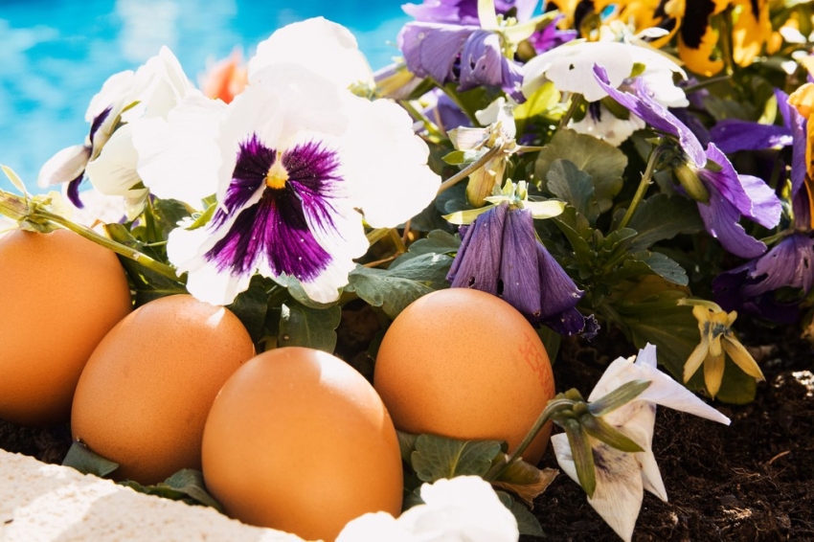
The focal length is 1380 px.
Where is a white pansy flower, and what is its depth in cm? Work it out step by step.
Position in the image: (283, 180)
Endpoints: (148, 186), (427, 157)
Span in pixels = √((427 − 148)² + (186 − 157)²) = 281 px
Real span ≈ 7.1 cm
Depth = focal length × real span ÷ span in pixels = 1380 × 7.1 ÷ 281 = 34.9 cm
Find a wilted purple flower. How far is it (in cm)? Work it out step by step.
Position in the image: (517, 269)
Endpoints: (469, 226), (584, 328)
Span in pixels = √((584 − 469)² + (328 − 226)²) = 154 px
Real span ≈ 4.3 cm
Depth = focal length × real span ÷ span in pixels = 1380 × 4.3 ÷ 154 = 38.5 cm
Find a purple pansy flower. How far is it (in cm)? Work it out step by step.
Position in the image: (714, 180)
Endpoints: (598, 65), (764, 251)
Span in pixels = √((764 − 598)² + (251 − 65)²) = 249 px
Real span ≈ 7.6 cm
Depth = focal length × real span ÷ span in pixels = 1380 × 7.6 ÷ 249 = 42.1 cm
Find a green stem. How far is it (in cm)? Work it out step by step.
Position in the image: (111, 245)
Endpoints: (36, 211), (182, 280)
Span in pixels = √((182 − 36)² + (280 − 211)²) = 161 px
Real span ≈ 4.3 cm
Depth = focal length × real span ÷ span in pixels = 1380 × 4.3 ÷ 161 = 36.9 cm
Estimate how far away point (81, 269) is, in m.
0.38
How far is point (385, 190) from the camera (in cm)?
35.7
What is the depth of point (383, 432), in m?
0.34
